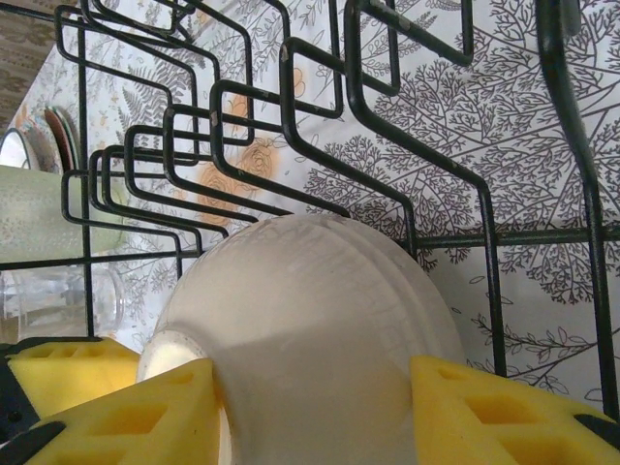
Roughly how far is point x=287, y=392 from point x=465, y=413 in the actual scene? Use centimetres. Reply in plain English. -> The estimated distance from point x=465, y=413 to point x=287, y=392 is 4.2 centimeters.
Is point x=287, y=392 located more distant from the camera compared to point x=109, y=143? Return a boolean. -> False
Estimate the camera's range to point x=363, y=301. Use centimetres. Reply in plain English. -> In camera coordinates, point x=363, y=301 has a depth of 10.0 centimeters.
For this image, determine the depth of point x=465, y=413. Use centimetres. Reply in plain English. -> The camera sees point x=465, y=413 at a depth of 6.4 centimeters.
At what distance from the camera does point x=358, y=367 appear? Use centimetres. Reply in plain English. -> Seen from the camera, point x=358, y=367 lies at a depth of 9.3 centimeters.
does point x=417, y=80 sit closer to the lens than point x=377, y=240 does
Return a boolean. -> False
